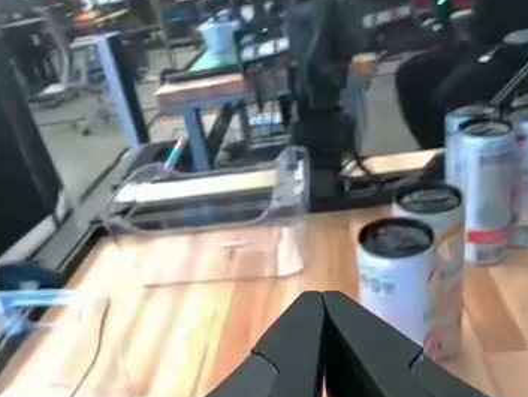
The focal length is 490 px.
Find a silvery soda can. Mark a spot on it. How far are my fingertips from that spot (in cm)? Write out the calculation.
Where the fingertips would meet: pixel (328, 315), depth ≈ 11.0 cm
Silvery soda can: pixel (397, 240), depth ≈ 34.7 cm
Forward = object depth - fingertip depth = 34.7 - 11.0 = 23.7 cm
Right of the fingertips ≈ 7.1 cm
Down from the fingertips ≈ -1.2 cm
Distance = √(forward² + right² + down²) = √(23.7² + 7.1² + (-1.2)²) = 24.8 cm
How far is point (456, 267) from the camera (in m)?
0.403
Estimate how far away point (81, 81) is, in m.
4.528
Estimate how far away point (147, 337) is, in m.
0.540
